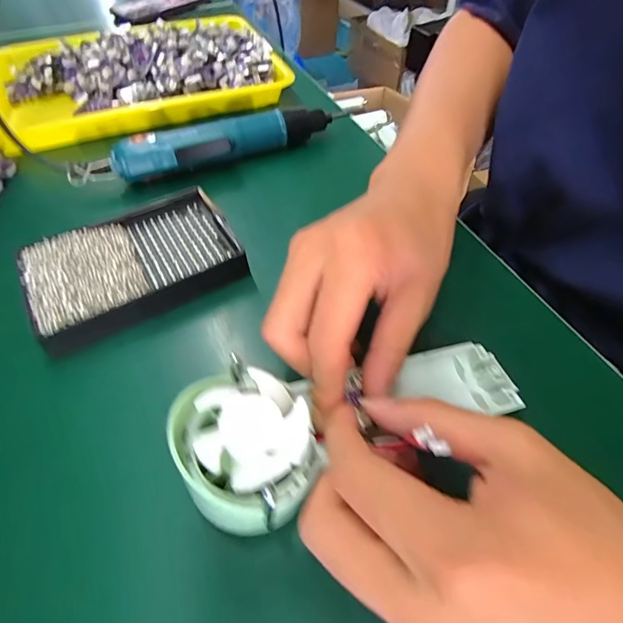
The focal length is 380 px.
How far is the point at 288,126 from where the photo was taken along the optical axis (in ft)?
1.240

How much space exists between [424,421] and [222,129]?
1.015 ft

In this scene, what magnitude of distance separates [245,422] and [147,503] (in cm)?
54.5

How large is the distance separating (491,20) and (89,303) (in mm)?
352

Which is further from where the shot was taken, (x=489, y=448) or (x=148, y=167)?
(x=148, y=167)

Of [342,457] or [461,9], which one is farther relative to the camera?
[461,9]

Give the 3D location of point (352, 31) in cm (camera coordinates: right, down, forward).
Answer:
(22.6, -153.4, 208.4)

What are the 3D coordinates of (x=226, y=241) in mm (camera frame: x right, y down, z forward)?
(-62, -52, 282)

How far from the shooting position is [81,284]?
247 millimetres

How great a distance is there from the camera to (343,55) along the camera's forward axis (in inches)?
84.53

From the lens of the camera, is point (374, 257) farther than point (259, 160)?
No

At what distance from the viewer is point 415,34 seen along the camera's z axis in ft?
4.337

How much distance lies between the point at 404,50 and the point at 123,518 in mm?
1647

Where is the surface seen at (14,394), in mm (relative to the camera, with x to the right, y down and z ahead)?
(-383, 107, 493)

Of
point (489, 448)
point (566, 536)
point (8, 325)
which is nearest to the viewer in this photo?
point (566, 536)

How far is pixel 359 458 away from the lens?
0.141 m

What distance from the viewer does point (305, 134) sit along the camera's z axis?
387 mm

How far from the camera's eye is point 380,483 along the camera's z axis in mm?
130

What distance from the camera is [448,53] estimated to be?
0.306 meters

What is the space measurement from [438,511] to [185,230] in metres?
0.253

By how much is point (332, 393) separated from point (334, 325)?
3.1 centimetres

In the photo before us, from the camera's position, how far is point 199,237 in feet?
0.942

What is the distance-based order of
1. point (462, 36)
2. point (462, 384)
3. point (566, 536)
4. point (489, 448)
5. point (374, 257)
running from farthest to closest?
point (462, 36) → point (462, 384) → point (374, 257) → point (489, 448) → point (566, 536)
